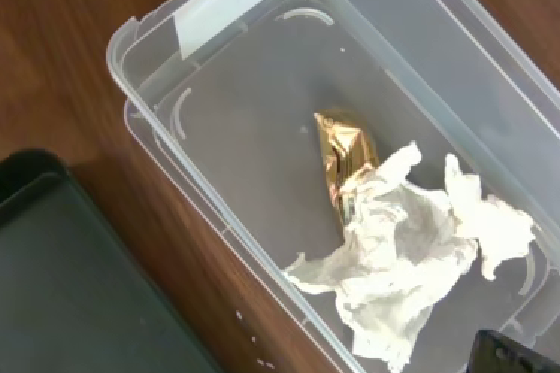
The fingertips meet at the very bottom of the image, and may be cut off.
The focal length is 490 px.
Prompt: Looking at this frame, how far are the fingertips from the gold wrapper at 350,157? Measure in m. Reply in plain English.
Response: The gold wrapper at 350,157 sits 0.258 m from the gripper's fingertips.

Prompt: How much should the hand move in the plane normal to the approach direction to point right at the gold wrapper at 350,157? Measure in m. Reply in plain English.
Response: The alignment correction needed for the gold wrapper at 350,157 in the gripper's frame is 0.077 m right and 0.056 m down.

